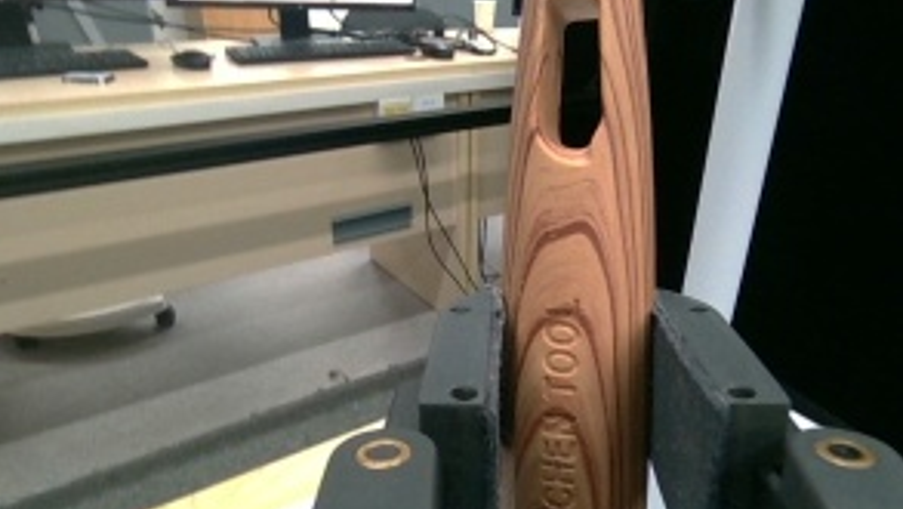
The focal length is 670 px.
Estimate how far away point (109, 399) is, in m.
1.64
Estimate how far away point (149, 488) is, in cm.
138.6
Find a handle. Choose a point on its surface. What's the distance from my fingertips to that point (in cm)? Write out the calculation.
Where the fingertips would meet: pixel (559, 353), depth ≈ 11.4 cm
Handle: pixel (584, 248), depth ≈ 9.4 cm
Ahead = object depth − fingertip depth = 9.4 − 11.4 = -2.0 cm
Right of the fingertips ≈ 0.2 cm
Down from the fingertips ≈ -1.6 cm
Total distance = √(ahead² + right² + down²) = √((-2.0)² + 0.2² + (-1.6)²) = 2.6 cm
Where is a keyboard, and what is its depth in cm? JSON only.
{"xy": [4, 66], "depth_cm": 130.2}
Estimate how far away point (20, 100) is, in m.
1.14
